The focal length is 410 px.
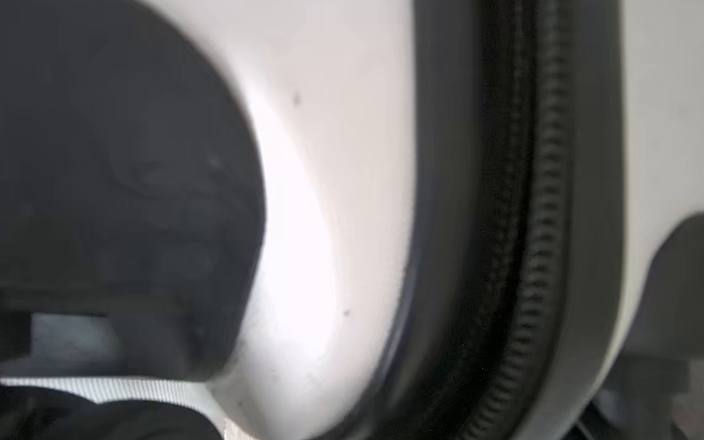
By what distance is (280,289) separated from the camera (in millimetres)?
59

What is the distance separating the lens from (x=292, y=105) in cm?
5.5

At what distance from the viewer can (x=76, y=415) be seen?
5.5 cm

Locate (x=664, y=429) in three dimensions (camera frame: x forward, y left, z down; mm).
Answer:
(102, -79, 50)

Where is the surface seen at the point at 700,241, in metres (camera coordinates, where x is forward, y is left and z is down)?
(0.086, -0.067, 0.005)

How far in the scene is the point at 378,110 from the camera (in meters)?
0.059

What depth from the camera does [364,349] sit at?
2.32 inches

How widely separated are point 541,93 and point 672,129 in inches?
1.41

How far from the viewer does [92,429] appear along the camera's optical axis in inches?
2.09

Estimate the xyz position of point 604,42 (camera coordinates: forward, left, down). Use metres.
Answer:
(0.069, -0.037, -0.023)

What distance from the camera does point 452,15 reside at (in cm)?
6.5

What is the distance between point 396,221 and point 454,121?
0.016 metres

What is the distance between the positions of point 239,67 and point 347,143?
16 mm

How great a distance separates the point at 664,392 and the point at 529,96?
84 millimetres

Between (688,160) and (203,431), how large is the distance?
0.102 m

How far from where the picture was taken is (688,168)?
0.084m

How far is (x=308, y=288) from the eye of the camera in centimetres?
5.7
